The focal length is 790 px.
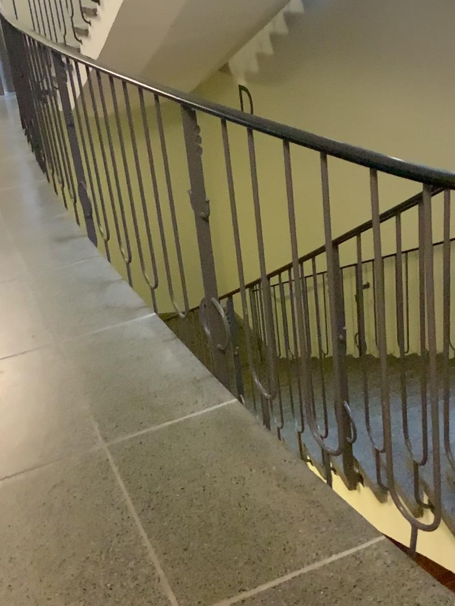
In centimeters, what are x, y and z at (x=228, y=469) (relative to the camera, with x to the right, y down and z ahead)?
(0, 44, 216)

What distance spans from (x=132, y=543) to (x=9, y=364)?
1.03 meters

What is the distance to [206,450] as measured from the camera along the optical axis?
2241mm

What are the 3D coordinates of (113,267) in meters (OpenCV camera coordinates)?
(-0.47, -0.15, 3.28)

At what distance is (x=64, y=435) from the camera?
237 centimetres

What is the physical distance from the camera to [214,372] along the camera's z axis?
2.58 metres

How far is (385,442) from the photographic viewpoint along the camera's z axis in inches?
76.1

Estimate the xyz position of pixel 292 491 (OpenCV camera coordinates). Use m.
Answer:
(0.16, 0.47, 2.05)

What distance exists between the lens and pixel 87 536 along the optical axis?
6.52 ft

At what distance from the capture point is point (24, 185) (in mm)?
4555

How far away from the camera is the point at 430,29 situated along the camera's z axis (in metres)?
4.79

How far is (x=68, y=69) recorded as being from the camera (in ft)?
11.1

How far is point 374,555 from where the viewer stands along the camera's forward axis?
1.83 meters
